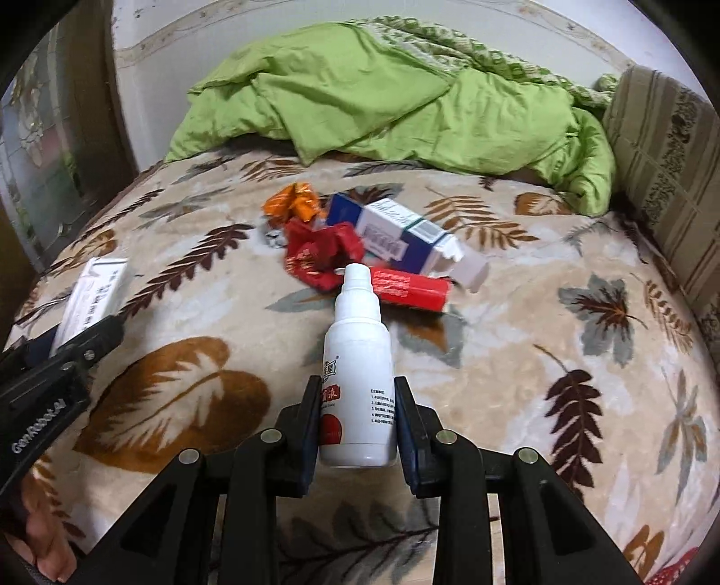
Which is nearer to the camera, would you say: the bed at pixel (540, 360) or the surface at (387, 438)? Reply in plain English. When the bed at pixel (540, 360) and the surface at (387, 438) are compared by distance to the camera, the closer is the surface at (387, 438).
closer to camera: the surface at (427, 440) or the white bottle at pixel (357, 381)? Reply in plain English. The surface at (427, 440) and the white bottle at pixel (357, 381) differ in depth, and the closer of them is the surface at (427, 440).
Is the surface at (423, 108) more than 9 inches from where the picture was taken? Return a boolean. True
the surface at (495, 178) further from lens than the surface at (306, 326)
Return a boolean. True
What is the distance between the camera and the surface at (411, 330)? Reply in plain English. From the viewpoint of this photo, the surface at (411, 330) is 8.2 inches away.
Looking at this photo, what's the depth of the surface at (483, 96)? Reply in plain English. The surface at (483, 96) sits 15.4 inches from the camera.
